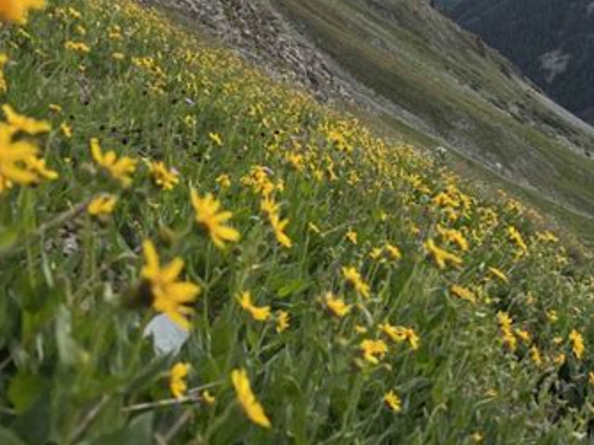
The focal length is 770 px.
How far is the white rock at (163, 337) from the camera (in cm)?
417.2
